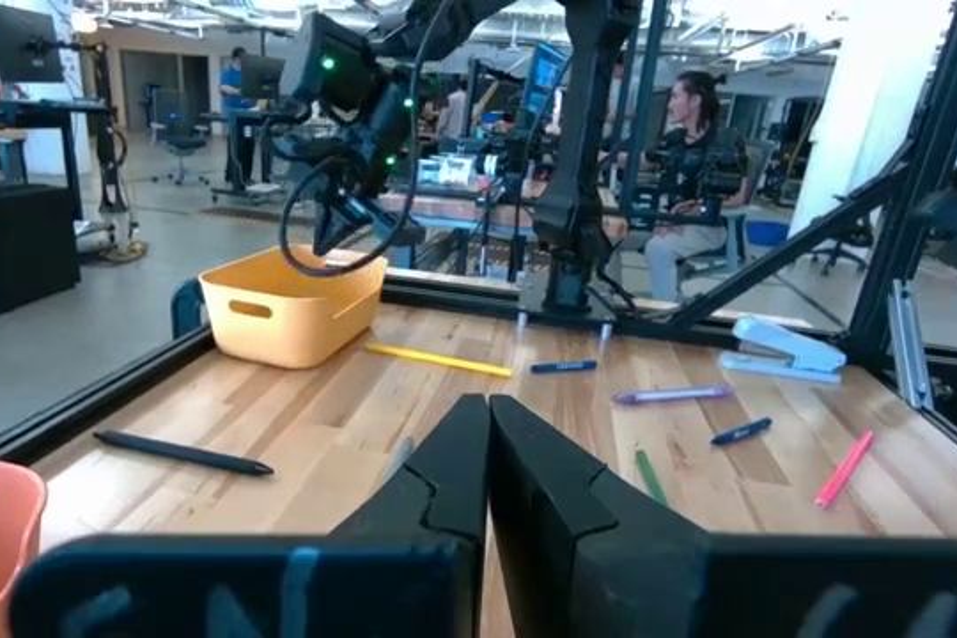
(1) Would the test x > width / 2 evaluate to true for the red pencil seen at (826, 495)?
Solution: Yes.
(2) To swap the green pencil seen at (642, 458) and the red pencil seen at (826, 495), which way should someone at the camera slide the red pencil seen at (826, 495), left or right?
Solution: Left.
